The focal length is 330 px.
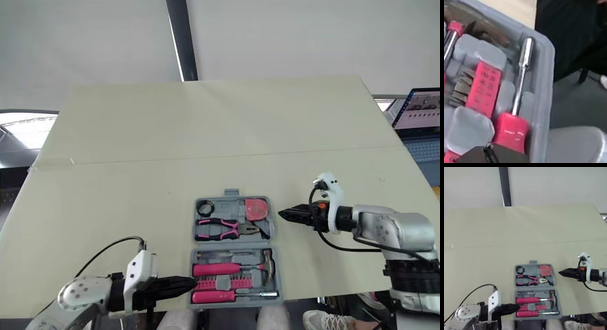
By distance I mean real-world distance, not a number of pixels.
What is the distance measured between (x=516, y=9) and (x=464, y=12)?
3.95 inches

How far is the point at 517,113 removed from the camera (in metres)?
0.202

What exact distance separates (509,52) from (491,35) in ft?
0.061

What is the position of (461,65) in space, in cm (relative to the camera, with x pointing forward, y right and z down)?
(21.4, -4.2, -1.1)

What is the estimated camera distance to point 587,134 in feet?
1.190

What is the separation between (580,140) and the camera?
1.191ft

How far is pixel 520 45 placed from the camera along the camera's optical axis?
0.868 feet

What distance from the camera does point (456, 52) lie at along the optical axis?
0.697 feet

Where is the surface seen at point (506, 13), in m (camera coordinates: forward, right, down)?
(0.317, -0.019, -0.062)

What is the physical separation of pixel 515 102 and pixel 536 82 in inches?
1.16

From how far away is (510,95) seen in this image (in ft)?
0.694

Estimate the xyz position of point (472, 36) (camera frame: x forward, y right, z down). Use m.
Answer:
(0.228, -0.037, -0.031)

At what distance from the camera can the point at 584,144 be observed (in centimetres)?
35.6

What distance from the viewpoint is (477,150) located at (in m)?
0.087

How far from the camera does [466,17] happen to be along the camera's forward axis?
9.44 inches
